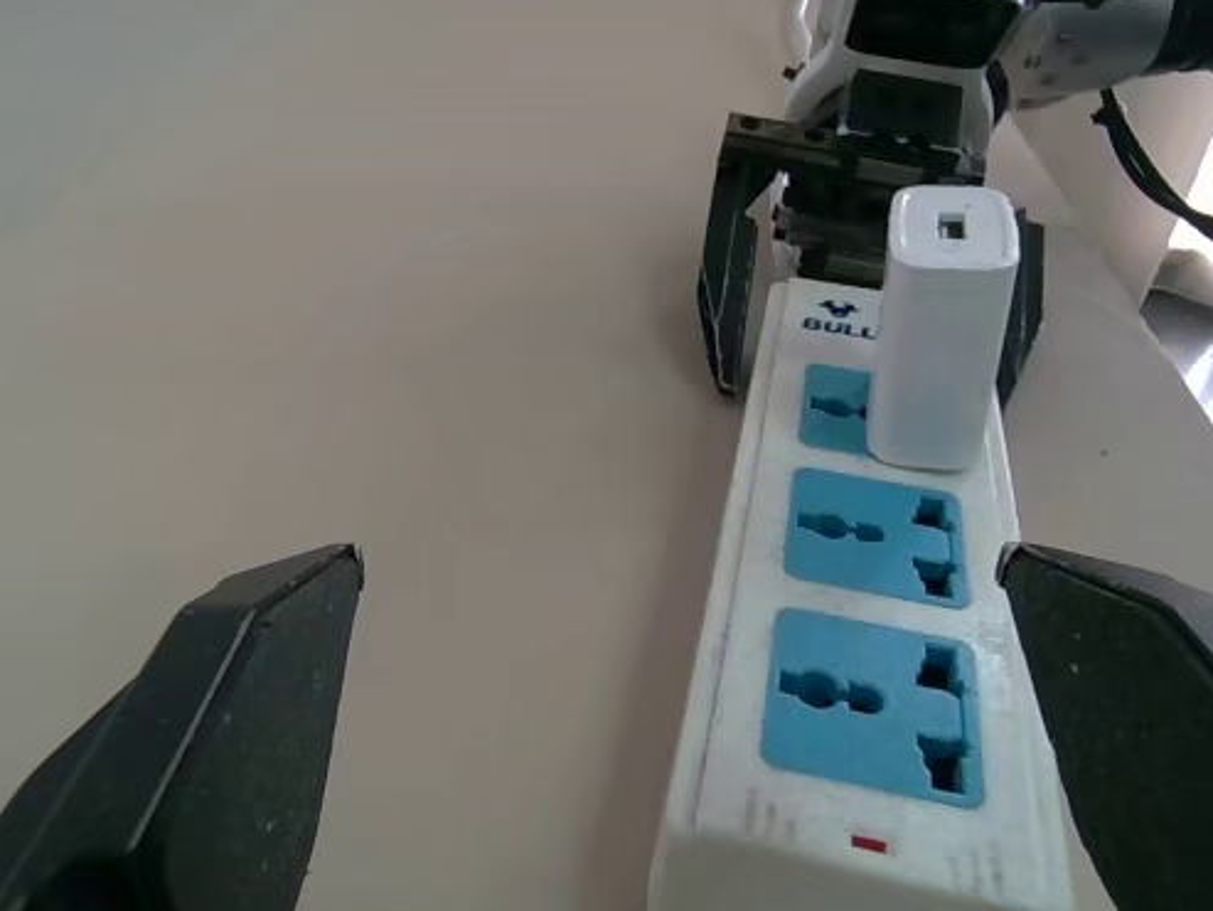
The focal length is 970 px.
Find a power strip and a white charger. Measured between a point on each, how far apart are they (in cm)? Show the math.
Power strip: pixel (862, 663), depth: about 16.0 cm
White charger: pixel (941, 326), depth: about 18.0 cm
Gap across the image: about 6.3 cm
Depth gap = 18.0 - 16.0 = 2.0 cm
Straight-line distance = sqrt(gap across the image^2 + depth gap^2) = sqrt(6.3^2 + 2.0^2) = 6.6 cm
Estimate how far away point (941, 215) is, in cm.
18.3
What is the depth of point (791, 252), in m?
0.30
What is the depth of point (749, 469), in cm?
20.0
